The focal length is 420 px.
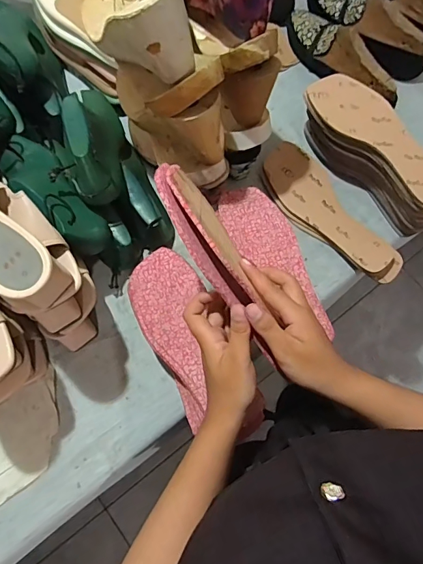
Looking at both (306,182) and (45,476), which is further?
(306,182)

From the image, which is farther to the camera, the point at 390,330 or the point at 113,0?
the point at 390,330

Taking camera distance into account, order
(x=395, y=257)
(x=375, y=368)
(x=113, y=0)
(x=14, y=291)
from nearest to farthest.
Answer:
1. (x=14, y=291)
2. (x=113, y=0)
3. (x=395, y=257)
4. (x=375, y=368)

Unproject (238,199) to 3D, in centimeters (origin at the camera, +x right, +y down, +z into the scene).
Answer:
(3.8, -11.2, 57.6)

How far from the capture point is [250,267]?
1.314ft

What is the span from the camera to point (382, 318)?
53.29 inches

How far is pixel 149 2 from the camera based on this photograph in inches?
13.98

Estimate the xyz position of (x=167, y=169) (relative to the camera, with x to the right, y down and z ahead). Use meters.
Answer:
(-0.040, -0.103, 0.392)

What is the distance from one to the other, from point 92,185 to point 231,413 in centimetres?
31.8

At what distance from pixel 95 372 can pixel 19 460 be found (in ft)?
0.457

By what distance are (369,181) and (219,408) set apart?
0.436 metres

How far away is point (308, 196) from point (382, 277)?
6.52 inches

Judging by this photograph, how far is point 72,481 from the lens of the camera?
0.533 meters

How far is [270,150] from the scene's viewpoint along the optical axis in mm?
672

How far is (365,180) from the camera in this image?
0.637 metres

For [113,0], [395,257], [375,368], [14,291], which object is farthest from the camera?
[375,368]

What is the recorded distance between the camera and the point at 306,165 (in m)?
0.651

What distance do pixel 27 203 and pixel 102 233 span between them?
119 millimetres

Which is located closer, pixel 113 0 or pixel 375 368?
pixel 113 0

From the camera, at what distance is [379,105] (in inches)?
23.00

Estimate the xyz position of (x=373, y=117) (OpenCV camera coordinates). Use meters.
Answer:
(0.228, -0.231, 0.582)

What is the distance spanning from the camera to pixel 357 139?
57.2 centimetres

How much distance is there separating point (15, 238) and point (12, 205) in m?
0.064
